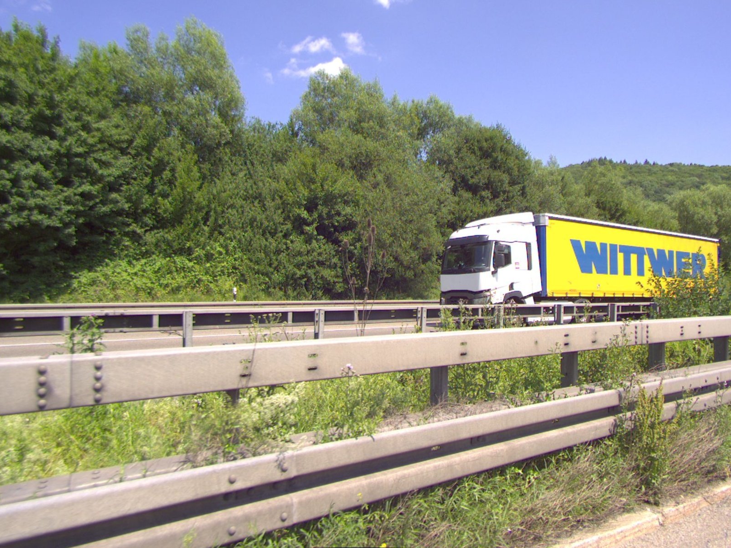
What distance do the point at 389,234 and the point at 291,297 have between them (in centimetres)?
933

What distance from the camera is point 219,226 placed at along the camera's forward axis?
81.3 feet

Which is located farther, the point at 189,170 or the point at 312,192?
the point at 312,192

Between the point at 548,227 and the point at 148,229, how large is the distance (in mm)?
18264

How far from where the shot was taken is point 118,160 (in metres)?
20.5

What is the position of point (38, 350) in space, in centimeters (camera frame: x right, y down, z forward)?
(-659, 148, 898)

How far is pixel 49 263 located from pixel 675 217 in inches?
2579

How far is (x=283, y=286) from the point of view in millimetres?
24450

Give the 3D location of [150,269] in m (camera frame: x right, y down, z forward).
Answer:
(-10.53, -0.22, 21.89)

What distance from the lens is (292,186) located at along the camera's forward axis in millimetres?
26923

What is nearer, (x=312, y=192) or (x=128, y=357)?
(x=128, y=357)

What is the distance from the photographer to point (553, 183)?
40.6 metres

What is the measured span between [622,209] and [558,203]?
679cm

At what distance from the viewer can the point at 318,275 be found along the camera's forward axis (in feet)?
81.7

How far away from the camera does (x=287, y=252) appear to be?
2465 cm

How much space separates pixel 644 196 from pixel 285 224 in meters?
49.8

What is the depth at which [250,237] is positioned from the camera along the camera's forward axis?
2485 centimetres

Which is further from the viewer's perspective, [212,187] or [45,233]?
[212,187]

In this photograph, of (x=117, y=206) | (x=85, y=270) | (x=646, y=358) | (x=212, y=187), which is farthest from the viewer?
(x=212, y=187)

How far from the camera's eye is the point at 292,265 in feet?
79.2

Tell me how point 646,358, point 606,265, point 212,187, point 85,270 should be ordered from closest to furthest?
point 646,358
point 606,265
point 85,270
point 212,187

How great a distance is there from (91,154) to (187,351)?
15648 millimetres

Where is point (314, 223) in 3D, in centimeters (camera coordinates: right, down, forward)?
(-300, -285, 2631)
